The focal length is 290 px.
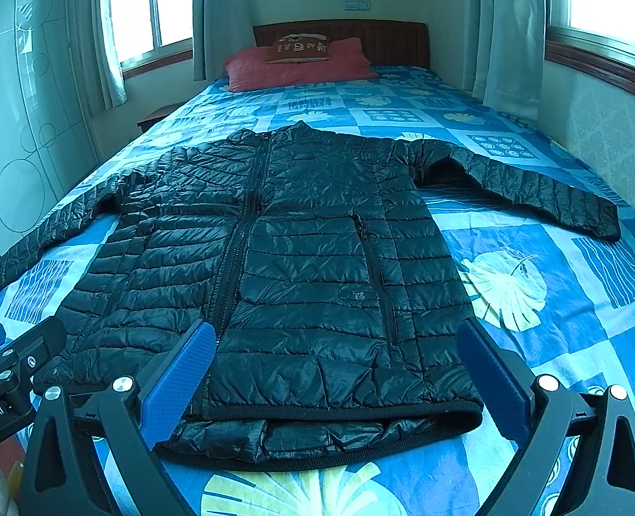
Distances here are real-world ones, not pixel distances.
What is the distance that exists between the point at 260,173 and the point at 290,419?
428 mm

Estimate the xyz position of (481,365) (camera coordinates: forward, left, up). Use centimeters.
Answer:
(8.3, -5.5, -3.8)

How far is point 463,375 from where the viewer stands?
19.5 cm

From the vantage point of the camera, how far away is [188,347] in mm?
90

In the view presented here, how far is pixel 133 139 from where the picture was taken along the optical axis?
74.08 inches

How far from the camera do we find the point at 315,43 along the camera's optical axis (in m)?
1.30

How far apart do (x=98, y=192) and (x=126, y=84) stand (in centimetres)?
189.8

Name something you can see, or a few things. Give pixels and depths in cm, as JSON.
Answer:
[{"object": "wooden headboard", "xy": [384, 39], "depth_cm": 146.0}]

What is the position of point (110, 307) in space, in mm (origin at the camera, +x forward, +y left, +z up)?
(282, 251, -63)

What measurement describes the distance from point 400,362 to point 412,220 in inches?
8.19

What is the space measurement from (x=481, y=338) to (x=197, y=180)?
1.711ft

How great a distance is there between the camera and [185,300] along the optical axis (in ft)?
0.89

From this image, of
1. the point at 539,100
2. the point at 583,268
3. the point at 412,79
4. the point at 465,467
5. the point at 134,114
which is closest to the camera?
the point at 465,467

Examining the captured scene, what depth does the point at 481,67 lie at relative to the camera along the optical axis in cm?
72.8

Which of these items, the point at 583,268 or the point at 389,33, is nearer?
the point at 583,268

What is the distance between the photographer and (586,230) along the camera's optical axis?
0.33m

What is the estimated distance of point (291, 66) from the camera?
1.30 meters

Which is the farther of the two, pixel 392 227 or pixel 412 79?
pixel 412 79
